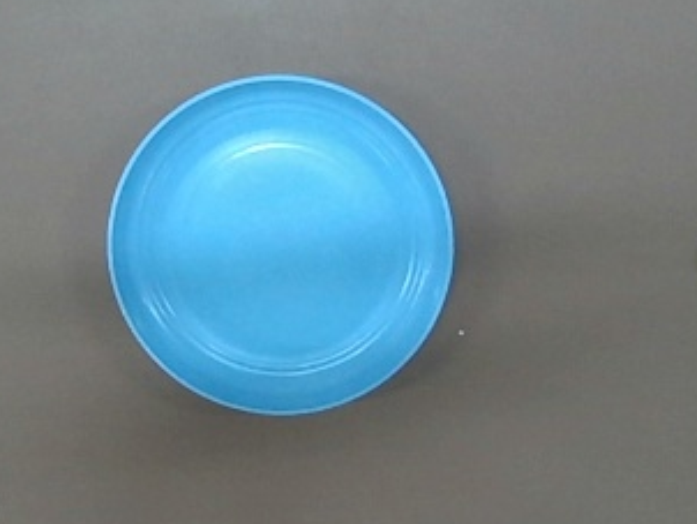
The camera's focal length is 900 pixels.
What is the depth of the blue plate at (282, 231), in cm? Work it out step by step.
Real size ≈ 19.7 cm
Edges: (160, 364), (400, 124)
Size in pixels = √((400 - 160)² + (364 - 124)²) = 339 px
Distance = focal length × real size / size in pixels = 900 × 19.7 / 339 = 52.3 cm
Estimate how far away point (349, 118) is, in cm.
51.1
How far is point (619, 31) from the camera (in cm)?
51.2
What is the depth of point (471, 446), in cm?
55.9
